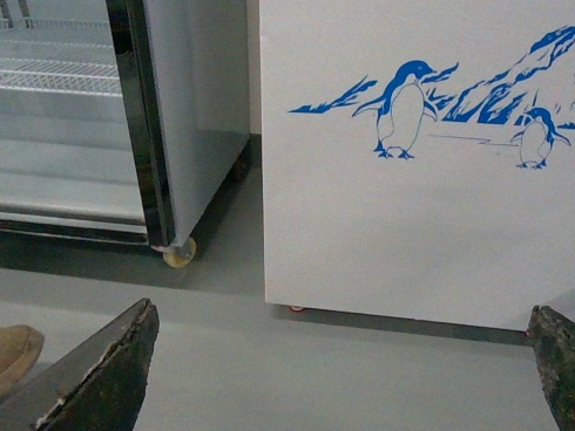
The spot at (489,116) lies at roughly 55.6 centimetres from the camera.
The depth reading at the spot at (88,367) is 7.5 centimetres.
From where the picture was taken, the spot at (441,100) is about 55.7 centimetres away.
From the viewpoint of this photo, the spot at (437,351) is 73.5 centimetres away.
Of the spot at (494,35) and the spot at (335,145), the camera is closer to the spot at (494,35).
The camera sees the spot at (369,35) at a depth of 53.9 centimetres.
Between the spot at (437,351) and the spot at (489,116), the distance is 38.1 centimetres.
